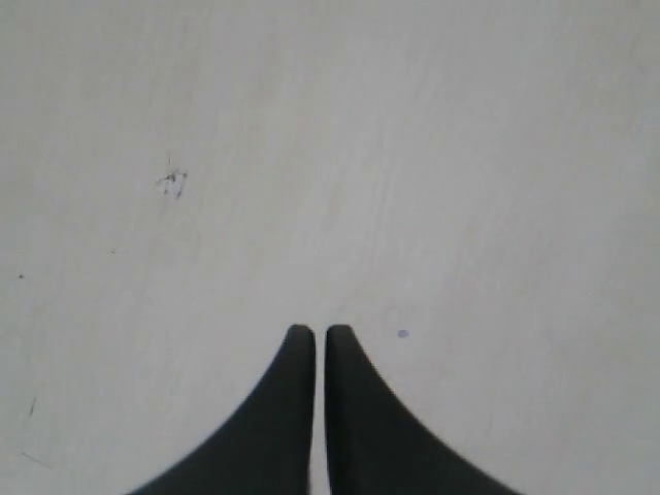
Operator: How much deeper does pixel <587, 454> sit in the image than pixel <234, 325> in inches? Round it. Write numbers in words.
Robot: Two inches.
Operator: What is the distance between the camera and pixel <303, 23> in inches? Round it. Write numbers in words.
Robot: Eight inches.
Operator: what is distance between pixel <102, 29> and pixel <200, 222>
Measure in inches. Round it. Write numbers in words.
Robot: Three inches.
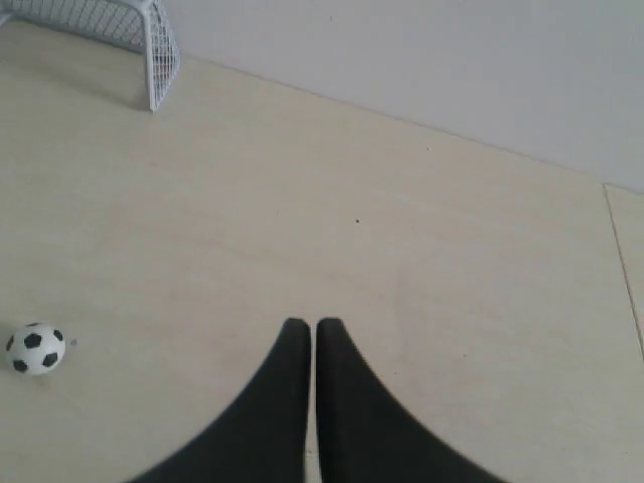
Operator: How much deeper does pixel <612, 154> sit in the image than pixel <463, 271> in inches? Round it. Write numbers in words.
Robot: Four inches.
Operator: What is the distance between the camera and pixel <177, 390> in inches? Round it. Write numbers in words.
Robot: Fourteen inches.
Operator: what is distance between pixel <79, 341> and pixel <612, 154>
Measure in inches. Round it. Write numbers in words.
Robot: Twenty-three inches.
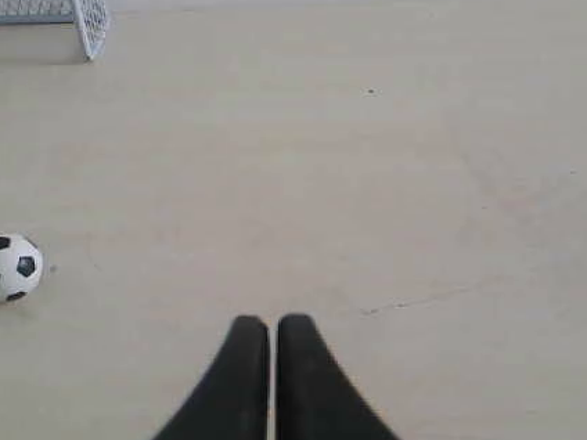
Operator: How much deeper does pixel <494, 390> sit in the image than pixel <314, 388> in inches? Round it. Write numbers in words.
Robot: Nine inches.
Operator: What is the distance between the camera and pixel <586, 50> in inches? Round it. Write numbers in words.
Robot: Twenty-two inches.
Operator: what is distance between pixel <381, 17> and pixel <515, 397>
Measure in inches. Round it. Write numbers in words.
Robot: Sixteen inches.
